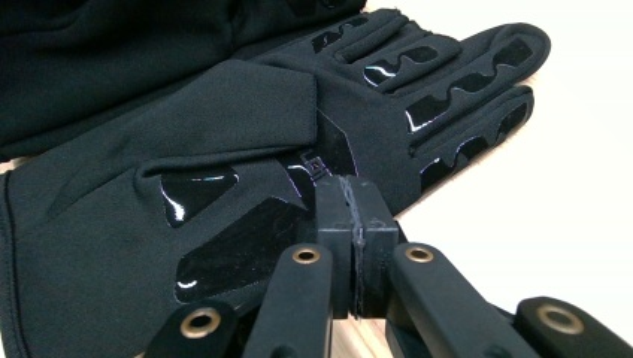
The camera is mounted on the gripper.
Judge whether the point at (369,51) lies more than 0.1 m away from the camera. yes
